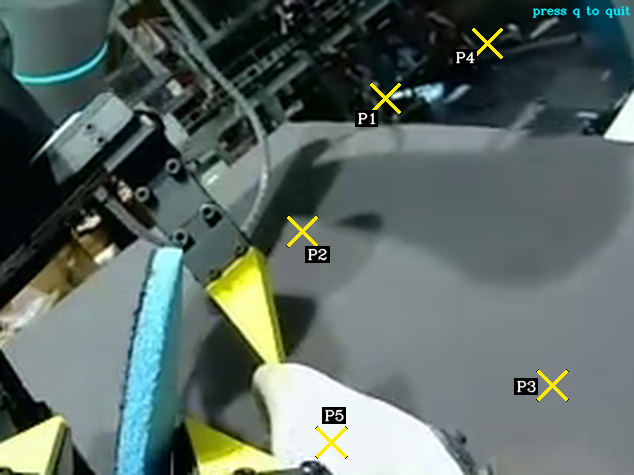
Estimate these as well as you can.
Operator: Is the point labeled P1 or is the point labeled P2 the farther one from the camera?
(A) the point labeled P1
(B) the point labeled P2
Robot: A
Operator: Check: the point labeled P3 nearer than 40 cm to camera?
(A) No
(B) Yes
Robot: B
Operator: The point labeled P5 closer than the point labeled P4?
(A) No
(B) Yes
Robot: B
